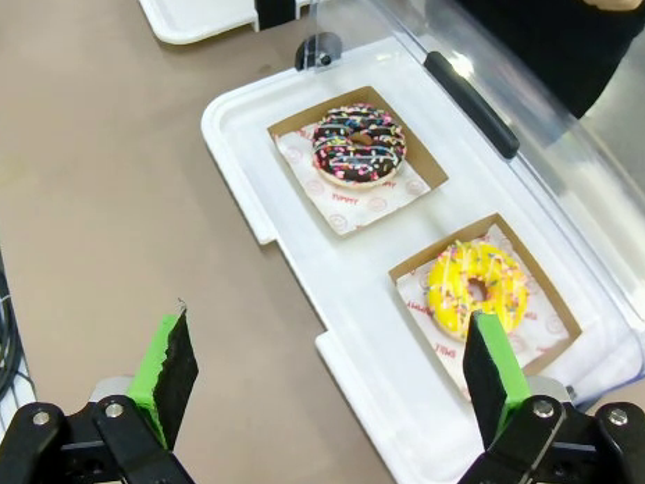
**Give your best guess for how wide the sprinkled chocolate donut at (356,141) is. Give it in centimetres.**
9.1

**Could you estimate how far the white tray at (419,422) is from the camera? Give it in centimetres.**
38.5

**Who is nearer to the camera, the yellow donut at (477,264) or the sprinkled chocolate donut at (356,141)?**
yellow donut

